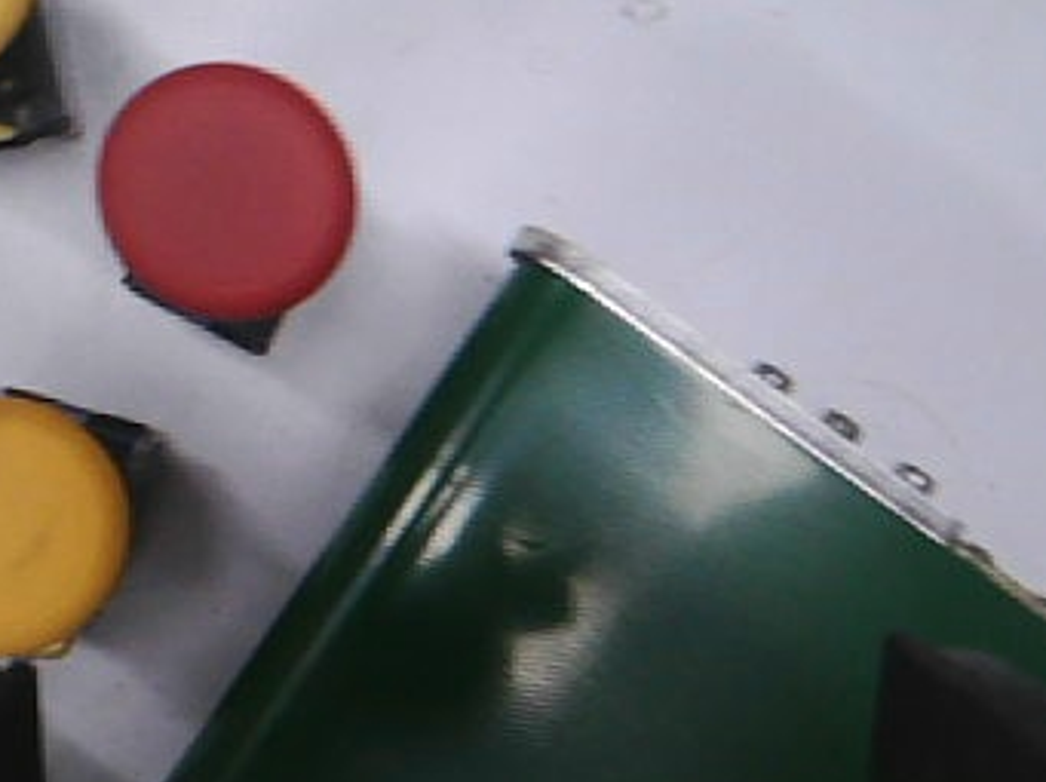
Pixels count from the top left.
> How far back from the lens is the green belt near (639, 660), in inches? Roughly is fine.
9 in
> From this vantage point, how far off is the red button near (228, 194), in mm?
222 mm
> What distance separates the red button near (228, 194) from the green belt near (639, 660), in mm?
94 mm
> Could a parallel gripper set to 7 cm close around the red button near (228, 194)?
Yes
